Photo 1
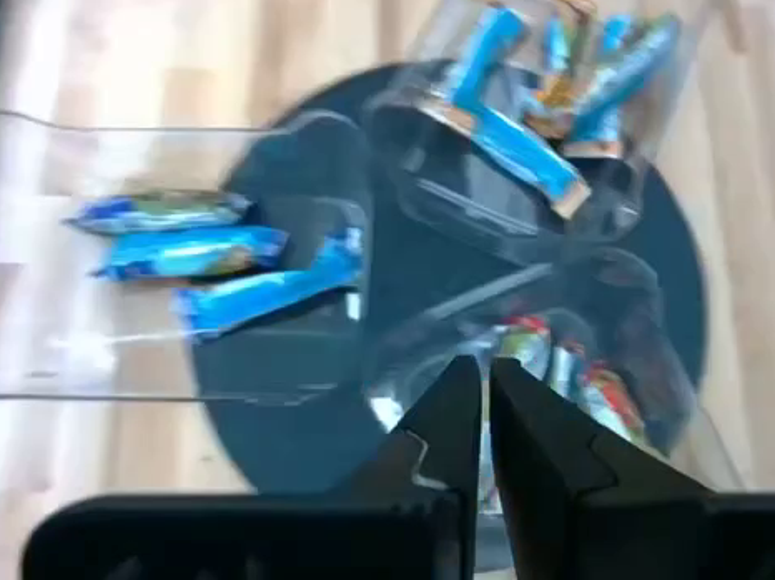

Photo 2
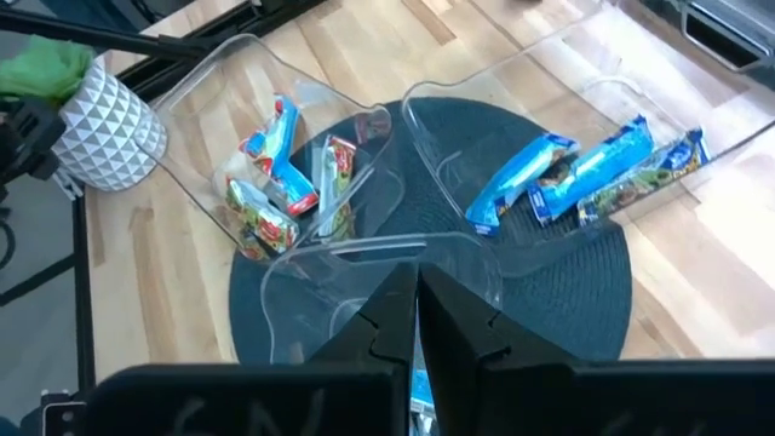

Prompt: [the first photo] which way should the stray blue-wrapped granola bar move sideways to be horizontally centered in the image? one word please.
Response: right

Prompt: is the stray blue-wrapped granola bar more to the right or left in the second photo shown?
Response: right

